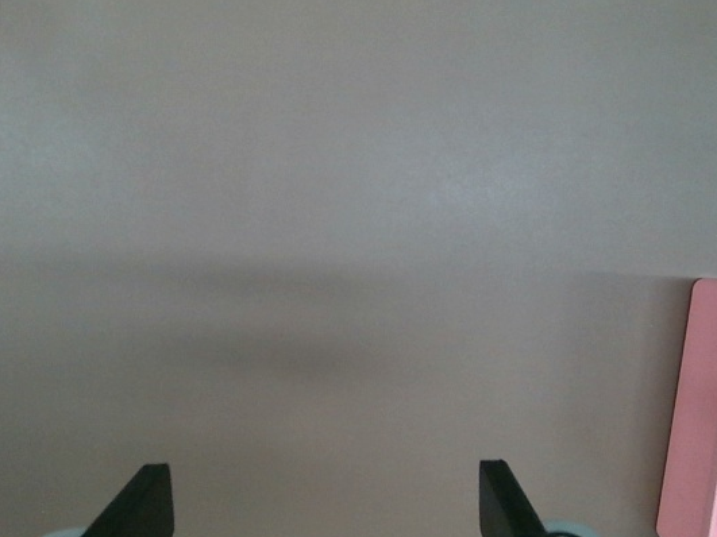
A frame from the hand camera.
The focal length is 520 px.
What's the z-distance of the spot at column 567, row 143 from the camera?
Around 21.9 in.
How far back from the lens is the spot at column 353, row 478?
That's 23.7 in.
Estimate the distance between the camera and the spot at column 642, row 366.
That's 22.6 in.
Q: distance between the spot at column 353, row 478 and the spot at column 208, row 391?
Close to 7.7 in.
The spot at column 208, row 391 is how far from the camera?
Roughly 23.6 in from the viewpoint.
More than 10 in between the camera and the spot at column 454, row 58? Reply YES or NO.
YES
